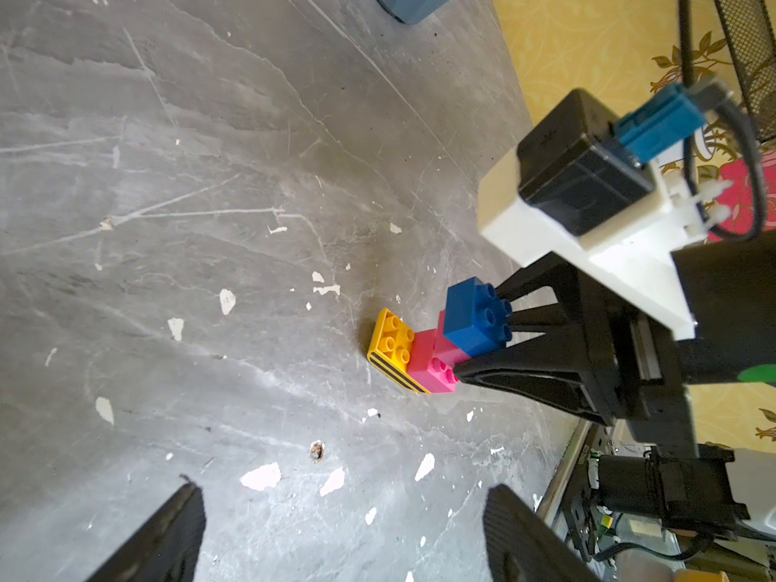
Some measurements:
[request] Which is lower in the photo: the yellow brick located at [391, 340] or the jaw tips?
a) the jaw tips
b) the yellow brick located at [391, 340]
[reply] a)
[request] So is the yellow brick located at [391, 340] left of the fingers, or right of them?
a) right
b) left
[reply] a)
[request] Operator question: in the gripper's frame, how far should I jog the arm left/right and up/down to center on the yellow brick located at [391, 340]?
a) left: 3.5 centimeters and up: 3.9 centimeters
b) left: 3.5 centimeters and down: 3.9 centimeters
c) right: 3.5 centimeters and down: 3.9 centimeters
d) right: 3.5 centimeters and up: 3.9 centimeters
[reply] c)
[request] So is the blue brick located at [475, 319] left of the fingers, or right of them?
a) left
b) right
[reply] b)
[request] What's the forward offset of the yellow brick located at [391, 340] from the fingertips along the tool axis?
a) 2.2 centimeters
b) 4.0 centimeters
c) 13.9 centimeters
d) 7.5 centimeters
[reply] c)
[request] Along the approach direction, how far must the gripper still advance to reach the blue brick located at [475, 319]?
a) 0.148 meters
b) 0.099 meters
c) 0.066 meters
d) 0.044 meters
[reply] b)
